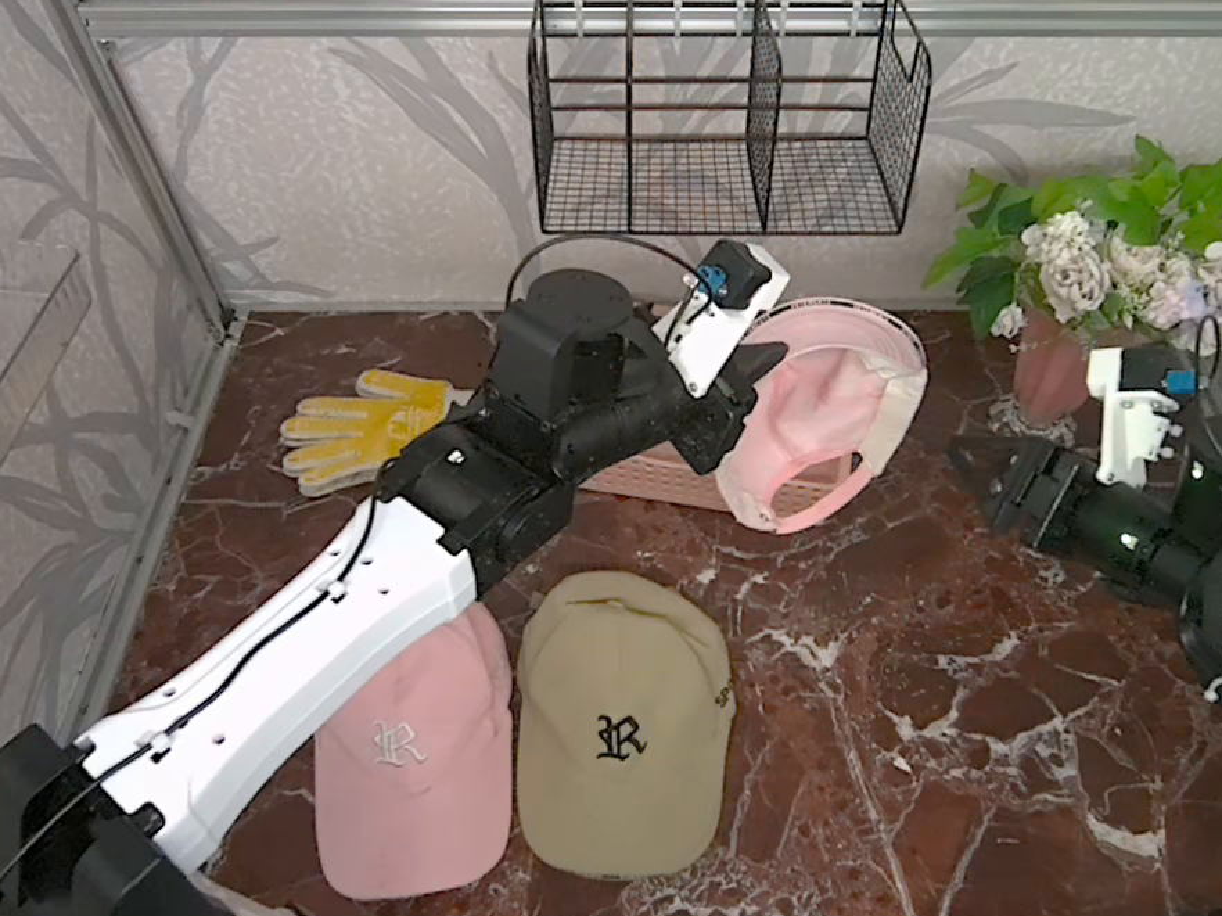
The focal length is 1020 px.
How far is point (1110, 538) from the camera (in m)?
0.622
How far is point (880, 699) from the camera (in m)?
0.923
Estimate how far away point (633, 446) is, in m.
0.606
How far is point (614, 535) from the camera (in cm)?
103.4
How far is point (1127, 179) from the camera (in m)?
0.888
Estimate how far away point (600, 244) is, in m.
0.511
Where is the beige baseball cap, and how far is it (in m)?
(624, 689), 0.830 m
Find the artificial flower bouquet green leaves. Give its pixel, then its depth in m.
(1147, 244), 0.870 m
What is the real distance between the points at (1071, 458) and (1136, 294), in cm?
29.5
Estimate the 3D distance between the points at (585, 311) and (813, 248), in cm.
72.9
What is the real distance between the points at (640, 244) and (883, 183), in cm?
51.9
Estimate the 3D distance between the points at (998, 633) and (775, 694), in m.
0.226
